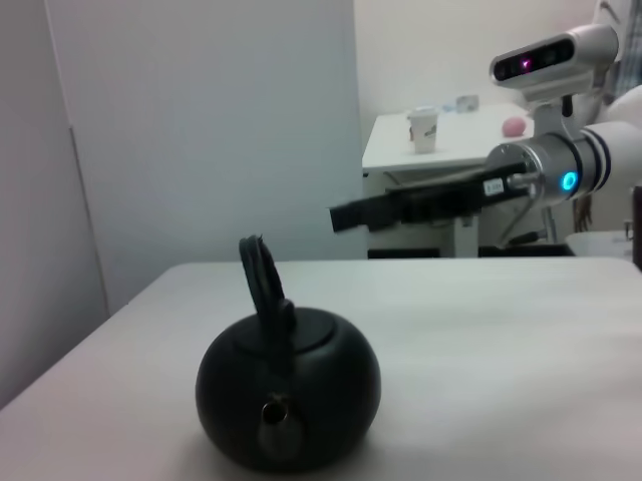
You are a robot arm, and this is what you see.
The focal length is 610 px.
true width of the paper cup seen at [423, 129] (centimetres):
8
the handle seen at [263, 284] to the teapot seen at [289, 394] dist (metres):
0.08
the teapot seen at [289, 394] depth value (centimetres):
39
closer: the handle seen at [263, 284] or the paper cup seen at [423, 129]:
handle
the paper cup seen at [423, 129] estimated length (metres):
0.13
